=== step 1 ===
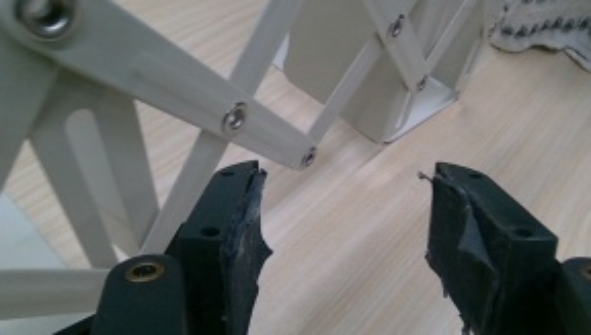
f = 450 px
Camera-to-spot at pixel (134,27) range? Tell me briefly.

Maybe 3.4 inches.

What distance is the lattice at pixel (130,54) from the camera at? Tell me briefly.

Approximately 3.5 inches.

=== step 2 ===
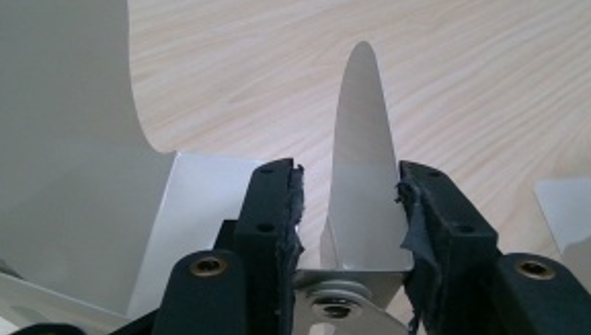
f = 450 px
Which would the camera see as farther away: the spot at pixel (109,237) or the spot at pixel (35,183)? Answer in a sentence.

The spot at pixel (109,237) is deeper.

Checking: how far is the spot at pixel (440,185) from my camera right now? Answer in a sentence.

The spot at pixel (440,185) sits about 3.7 inches away.

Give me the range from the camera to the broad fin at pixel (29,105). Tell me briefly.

About 6.6 inches from the camera.

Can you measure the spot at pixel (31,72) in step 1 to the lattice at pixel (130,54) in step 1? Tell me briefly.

About 0.7 inches, straight-line.

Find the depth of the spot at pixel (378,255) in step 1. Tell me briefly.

Around 8.7 inches.

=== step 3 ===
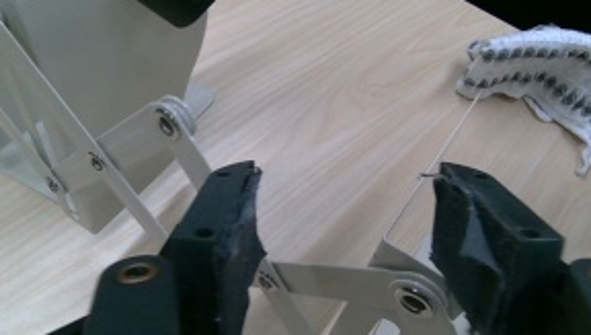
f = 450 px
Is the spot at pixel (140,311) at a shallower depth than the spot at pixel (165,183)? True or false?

True

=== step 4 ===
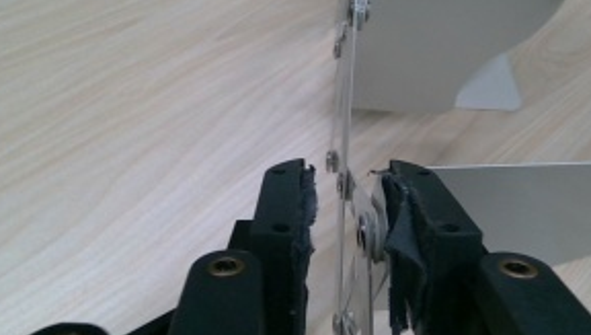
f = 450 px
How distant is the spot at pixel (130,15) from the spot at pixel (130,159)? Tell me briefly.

Estimated: 5.4 inches.

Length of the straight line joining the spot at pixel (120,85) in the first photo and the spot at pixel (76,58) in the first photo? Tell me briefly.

Close to 0.4 inches.

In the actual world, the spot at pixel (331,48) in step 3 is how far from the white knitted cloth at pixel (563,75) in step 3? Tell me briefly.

approx 7.8 inches

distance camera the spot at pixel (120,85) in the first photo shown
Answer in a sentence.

I'd estimate 3.6 inches.

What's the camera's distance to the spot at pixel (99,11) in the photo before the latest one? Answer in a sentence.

The camera is 6.8 inches from the spot at pixel (99,11) in the photo before the latest one.

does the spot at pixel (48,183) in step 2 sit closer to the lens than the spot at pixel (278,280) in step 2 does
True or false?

False

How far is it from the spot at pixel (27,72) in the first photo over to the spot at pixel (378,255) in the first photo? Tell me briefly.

roughly 7.0 inches

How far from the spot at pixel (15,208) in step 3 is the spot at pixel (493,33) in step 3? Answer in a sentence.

It's about 18.0 inches.

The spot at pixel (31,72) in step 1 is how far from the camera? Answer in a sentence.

The camera is 3.1 inches from the spot at pixel (31,72) in step 1.

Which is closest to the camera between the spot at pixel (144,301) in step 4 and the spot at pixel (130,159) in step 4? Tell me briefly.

Closer: the spot at pixel (144,301) in step 4

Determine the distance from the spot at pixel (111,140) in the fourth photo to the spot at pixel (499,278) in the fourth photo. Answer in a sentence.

I'd say 10.7 inches.

